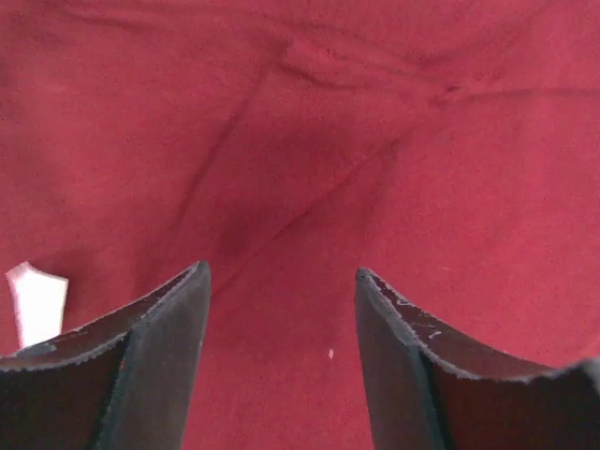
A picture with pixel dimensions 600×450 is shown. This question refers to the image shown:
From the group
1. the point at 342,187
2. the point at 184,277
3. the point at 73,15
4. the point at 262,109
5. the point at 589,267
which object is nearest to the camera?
the point at 184,277

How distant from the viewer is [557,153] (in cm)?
26.6

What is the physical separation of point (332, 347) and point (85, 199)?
155mm

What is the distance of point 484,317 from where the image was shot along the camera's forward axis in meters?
0.280

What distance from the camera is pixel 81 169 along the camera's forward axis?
0.603 feet

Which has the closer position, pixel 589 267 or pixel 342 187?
pixel 342 187

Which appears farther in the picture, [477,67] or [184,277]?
[477,67]

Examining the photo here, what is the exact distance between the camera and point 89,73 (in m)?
0.176

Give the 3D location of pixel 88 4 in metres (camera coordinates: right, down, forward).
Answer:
(-0.086, -0.090, 0.169)

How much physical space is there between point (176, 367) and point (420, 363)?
6.7 centimetres

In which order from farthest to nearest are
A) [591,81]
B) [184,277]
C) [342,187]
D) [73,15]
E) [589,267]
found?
[589,267] > [591,81] > [342,187] > [73,15] > [184,277]

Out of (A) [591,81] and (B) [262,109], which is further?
(A) [591,81]

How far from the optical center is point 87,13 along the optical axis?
0.171 metres

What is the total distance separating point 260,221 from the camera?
21.6cm

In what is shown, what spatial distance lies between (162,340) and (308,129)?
0.141m

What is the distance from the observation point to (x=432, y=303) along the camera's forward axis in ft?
0.864

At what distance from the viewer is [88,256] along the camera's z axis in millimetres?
195

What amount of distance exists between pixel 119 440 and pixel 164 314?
0.098ft

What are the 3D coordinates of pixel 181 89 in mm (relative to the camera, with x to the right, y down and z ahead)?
(-54, -62, 191)

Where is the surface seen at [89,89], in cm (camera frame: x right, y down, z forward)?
(-9.0, -5.8, 17.8)

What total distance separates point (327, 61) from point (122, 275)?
14.4cm

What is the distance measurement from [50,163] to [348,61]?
0.476ft

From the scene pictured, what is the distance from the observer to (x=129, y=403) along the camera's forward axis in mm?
80
